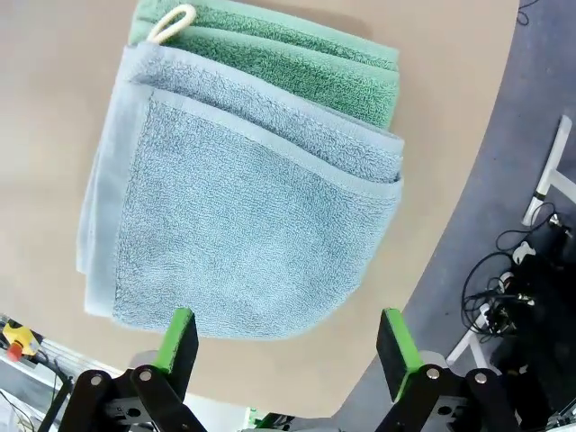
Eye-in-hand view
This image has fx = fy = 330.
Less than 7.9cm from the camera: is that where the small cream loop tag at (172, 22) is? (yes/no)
No
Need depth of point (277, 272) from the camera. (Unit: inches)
7.6in
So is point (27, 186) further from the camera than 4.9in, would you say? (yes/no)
Yes
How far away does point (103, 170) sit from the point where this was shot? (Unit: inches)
6.2in
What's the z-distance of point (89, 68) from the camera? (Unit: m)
0.186m
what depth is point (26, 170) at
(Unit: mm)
230mm
